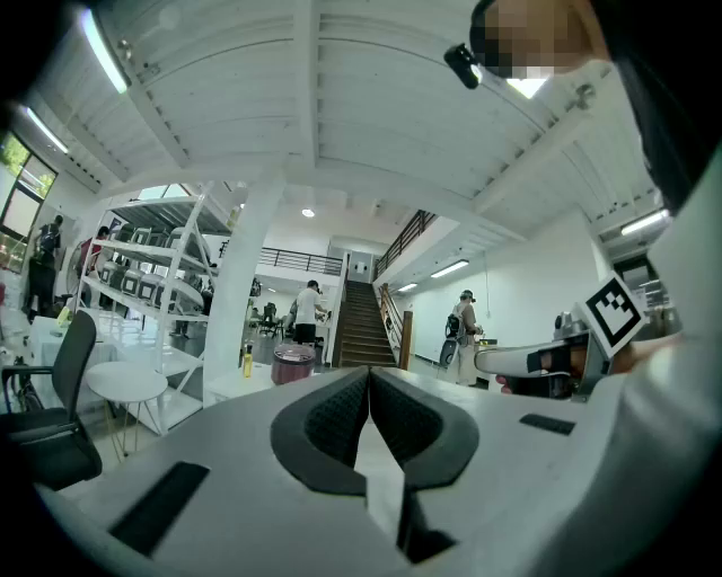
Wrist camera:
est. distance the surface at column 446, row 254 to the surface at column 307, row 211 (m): 5.645
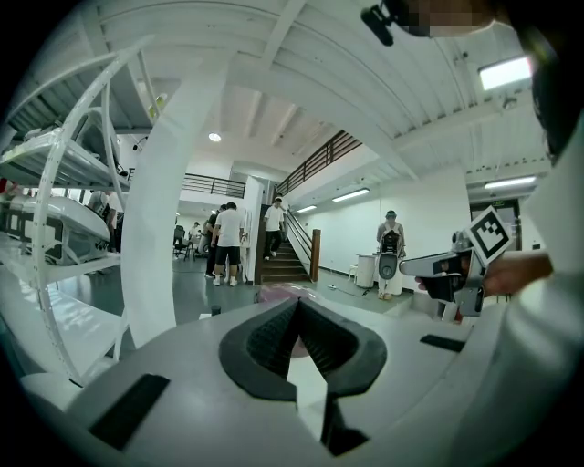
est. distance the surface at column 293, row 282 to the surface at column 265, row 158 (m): 6.528
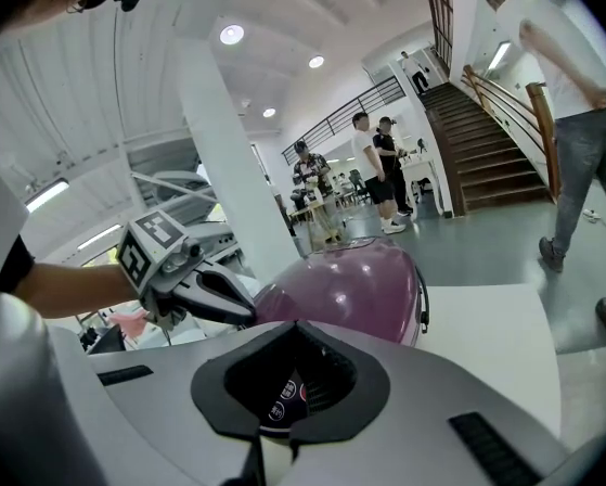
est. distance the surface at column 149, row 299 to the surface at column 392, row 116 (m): 6.489
